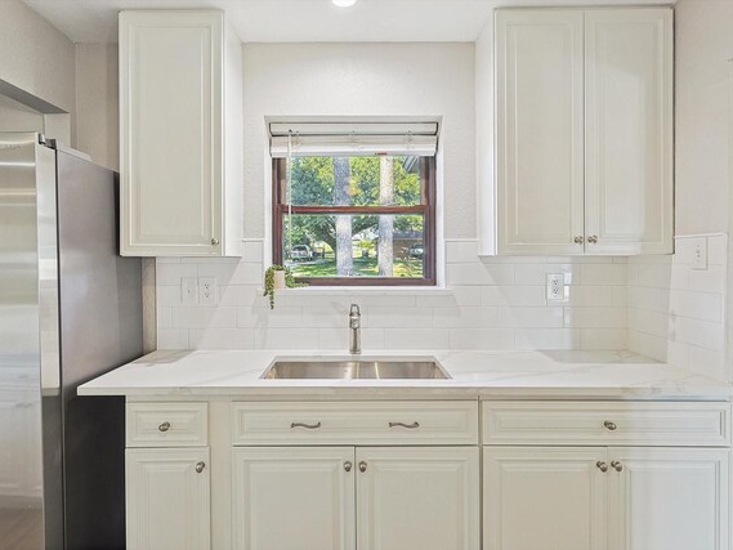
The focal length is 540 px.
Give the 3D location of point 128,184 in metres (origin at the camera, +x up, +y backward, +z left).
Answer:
(0.37, -2.16, 0.97)

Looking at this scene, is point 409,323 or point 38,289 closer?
point 38,289

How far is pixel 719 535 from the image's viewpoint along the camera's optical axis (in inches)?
75.0

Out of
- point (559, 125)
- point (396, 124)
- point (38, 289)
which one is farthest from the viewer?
point (396, 124)

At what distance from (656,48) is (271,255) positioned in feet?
6.21

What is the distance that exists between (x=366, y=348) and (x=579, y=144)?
128 cm

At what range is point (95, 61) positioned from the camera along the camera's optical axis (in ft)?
8.21

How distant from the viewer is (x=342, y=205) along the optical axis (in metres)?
2.73

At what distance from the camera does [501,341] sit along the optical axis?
2552 mm

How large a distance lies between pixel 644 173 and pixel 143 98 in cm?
206

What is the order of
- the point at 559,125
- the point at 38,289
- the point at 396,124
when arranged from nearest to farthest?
the point at 38,289, the point at 559,125, the point at 396,124

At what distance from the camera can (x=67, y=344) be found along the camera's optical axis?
5.97 feet

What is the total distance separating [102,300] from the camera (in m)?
2.09

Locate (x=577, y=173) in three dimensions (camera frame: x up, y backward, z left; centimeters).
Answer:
(41, -220, -85)

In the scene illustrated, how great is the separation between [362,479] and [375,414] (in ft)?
0.77

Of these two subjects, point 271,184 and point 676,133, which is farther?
point 271,184

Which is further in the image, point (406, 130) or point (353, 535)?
point (406, 130)

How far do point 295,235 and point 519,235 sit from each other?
1116 millimetres

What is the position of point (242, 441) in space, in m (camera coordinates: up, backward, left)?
(-0.58, -1.88, 0.44)

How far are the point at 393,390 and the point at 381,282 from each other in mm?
919

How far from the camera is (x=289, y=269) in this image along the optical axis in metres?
2.64

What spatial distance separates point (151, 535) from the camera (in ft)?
6.11

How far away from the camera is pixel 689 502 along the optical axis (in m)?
1.90
